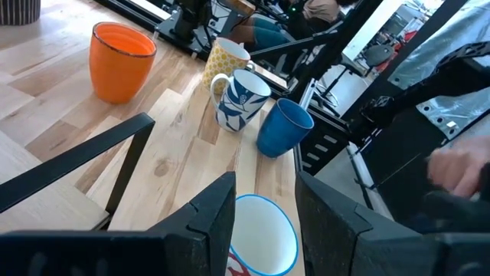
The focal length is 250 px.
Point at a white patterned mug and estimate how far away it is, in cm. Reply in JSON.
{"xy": [246, 95], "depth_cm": 45.4}
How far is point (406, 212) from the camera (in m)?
2.096
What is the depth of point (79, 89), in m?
0.394
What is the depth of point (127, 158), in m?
0.198
